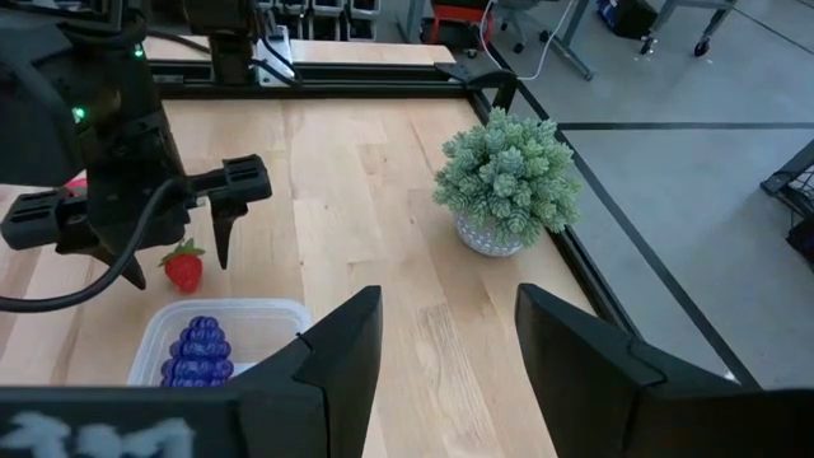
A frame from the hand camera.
Find the left/right offset of the small red strawberry located at <182, 262> relative to the tips of the gripper. No need to be exact. Answer in a sentence. That's 0.22 m left.
Report the distance the small red strawberry located at <182, 262> lies ahead of the fingertips along the gripper's heading. No need to be exact. Tell me briefly. Looks like 0.24 m.
